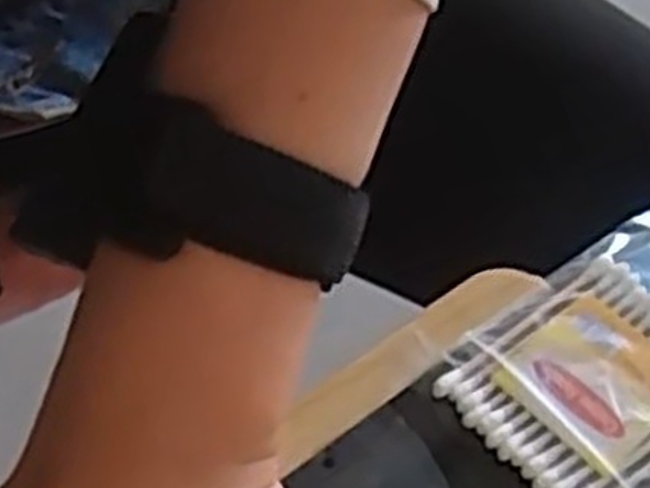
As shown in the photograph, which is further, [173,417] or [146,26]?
[146,26]

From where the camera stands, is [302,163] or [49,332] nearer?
[302,163]

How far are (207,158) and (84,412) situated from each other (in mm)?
63

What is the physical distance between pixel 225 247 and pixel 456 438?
9.6 centimetres

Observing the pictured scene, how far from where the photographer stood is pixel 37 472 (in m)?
0.252

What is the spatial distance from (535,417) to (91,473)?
12.0cm

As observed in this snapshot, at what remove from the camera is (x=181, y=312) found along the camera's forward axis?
0.244 metres

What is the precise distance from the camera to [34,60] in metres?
0.356

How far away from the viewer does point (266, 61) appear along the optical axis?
0.244 m

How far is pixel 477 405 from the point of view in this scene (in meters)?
0.304

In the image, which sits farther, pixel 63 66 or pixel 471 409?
pixel 63 66

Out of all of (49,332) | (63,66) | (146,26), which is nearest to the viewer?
(146,26)

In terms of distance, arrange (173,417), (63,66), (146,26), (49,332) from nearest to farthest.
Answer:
(173,417)
(146,26)
(63,66)
(49,332)

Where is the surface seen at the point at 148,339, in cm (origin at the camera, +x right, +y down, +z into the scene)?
(-3.9, 2.1, 24.6)

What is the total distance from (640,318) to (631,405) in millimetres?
29

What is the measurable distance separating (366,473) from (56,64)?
163mm

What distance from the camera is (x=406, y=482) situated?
11.55 inches

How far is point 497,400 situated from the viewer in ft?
1.001

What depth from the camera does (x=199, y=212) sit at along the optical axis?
0.243m

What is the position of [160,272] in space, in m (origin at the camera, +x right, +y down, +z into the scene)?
(-0.036, 0.006, 0.247)

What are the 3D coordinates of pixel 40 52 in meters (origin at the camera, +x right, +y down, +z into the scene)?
(-0.091, -0.061, 0.358)

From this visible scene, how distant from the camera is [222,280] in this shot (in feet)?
0.798
